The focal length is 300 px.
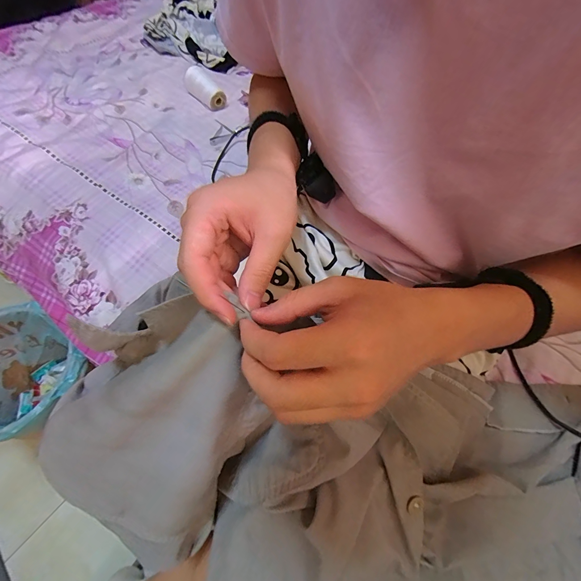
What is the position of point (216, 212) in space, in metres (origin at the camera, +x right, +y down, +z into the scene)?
(-0.046, -0.049, 0.189)

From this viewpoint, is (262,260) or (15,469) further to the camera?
(15,469)

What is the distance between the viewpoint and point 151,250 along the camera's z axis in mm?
506

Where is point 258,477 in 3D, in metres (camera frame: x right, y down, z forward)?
(-0.029, 0.170, 0.274)

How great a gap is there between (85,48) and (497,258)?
1165 millimetres

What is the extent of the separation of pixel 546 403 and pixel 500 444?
9.4cm

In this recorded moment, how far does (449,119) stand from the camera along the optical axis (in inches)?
8.53

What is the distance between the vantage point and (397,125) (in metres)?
0.246

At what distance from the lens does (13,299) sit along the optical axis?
0.971 metres

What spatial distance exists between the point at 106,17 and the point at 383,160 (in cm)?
123.6

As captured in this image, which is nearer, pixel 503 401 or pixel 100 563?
pixel 503 401

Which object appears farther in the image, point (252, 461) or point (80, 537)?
point (80, 537)

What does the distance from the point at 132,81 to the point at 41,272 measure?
576 mm

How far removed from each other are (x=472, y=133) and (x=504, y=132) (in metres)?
0.021

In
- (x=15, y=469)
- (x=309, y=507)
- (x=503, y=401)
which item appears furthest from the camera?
(x=15, y=469)

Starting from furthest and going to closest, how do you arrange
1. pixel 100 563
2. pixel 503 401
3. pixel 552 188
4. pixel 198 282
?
pixel 100 563 > pixel 503 401 > pixel 552 188 > pixel 198 282

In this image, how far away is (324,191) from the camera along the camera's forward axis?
34.1 centimetres

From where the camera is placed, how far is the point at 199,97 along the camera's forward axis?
72.9 cm

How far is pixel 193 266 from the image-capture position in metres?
0.176

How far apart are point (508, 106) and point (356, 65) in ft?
0.349

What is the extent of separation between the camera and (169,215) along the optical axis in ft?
1.797

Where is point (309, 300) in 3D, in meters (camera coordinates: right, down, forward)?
(0.012, 0.006, 0.192)

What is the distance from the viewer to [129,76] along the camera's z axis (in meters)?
0.798
